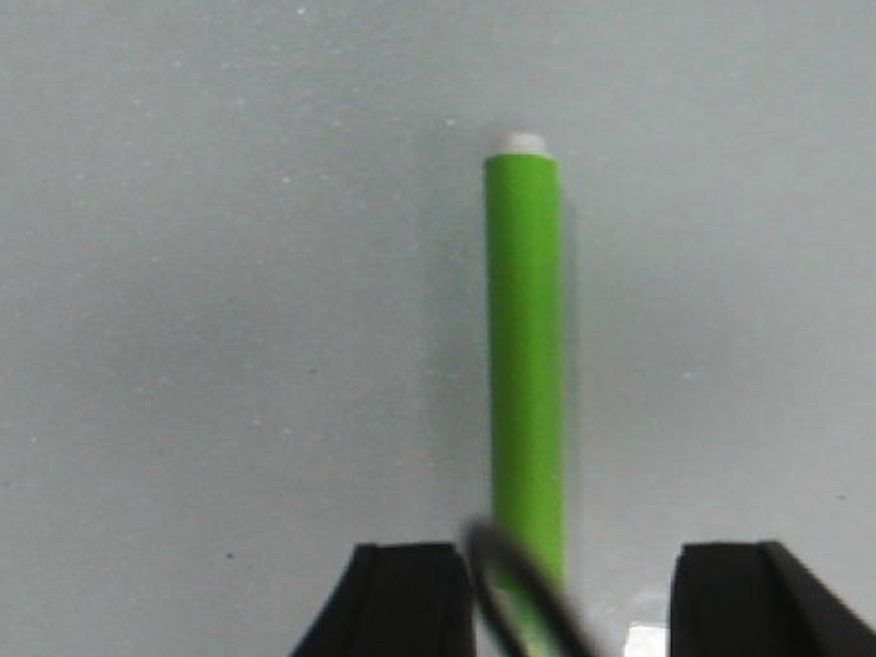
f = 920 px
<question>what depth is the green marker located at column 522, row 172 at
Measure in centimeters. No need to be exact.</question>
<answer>20 centimeters</answer>
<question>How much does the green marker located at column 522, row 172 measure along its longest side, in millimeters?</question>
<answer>94 millimeters</answer>
